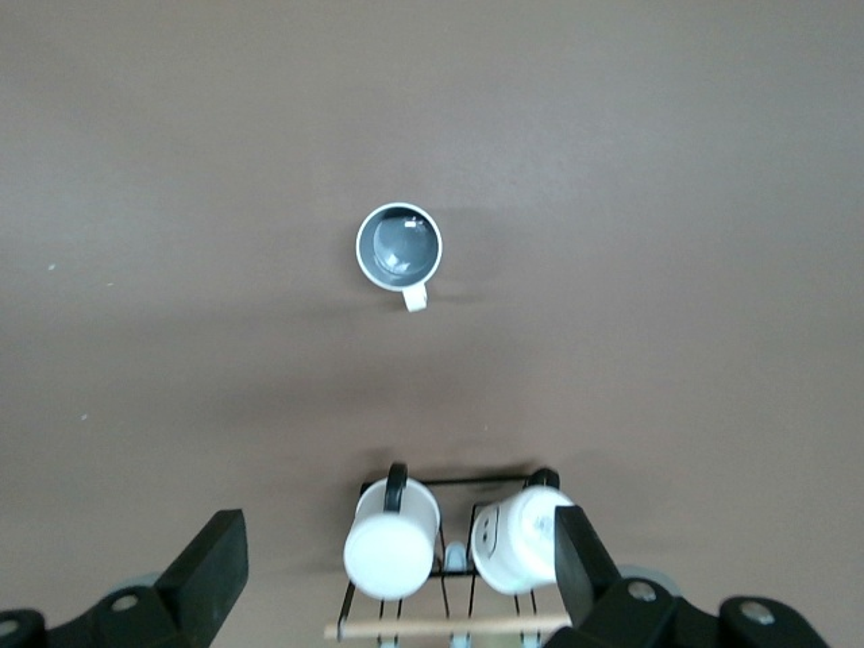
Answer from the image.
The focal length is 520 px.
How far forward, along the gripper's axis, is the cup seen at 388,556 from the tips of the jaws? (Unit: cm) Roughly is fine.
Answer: 31 centimeters.
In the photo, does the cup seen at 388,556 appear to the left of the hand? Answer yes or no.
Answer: Yes.
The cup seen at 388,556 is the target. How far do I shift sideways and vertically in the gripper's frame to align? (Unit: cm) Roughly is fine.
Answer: 3 centimeters to the left / 20 centimeters down.
